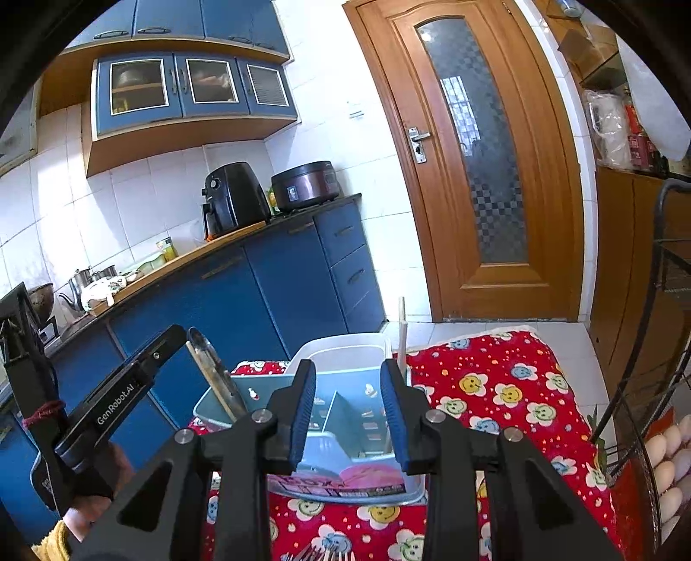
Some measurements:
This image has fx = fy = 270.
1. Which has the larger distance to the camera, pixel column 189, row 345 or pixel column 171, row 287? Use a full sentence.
Seen from the camera, of pixel column 189, row 345 and pixel column 171, row 287 the further one is pixel column 171, row 287.
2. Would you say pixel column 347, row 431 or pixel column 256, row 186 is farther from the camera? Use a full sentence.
Of pixel column 347, row 431 and pixel column 256, row 186, the more remote from the camera is pixel column 256, row 186.
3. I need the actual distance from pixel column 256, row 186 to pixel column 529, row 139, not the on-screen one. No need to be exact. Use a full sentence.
A string stretched from pixel column 256, row 186 to pixel column 529, row 139 would measure 121 centimetres.
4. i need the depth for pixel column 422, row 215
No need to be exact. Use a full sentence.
Pixel column 422, row 215 is at a depth of 122 centimetres.
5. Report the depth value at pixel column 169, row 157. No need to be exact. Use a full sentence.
Looking through the camera, pixel column 169, row 157 is about 90 centimetres away.
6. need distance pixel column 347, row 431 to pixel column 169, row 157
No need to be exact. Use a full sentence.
The vector from pixel column 347, row 431 to pixel column 169, row 157 has a length of 134 centimetres.
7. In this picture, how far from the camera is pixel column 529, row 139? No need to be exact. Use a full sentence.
In camera coordinates, pixel column 529, row 139 has a depth of 78 centimetres.
